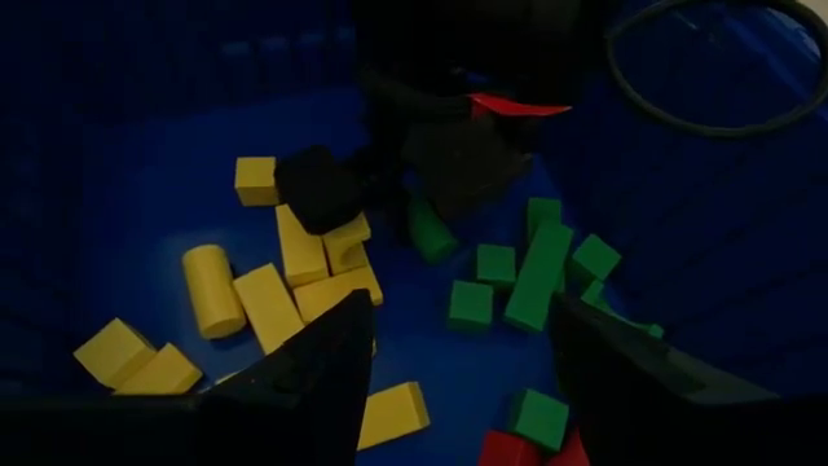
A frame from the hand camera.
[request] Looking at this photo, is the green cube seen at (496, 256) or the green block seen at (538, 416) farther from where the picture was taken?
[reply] green cube
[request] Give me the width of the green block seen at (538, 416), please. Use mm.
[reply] 36
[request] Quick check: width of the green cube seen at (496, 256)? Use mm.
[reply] 31
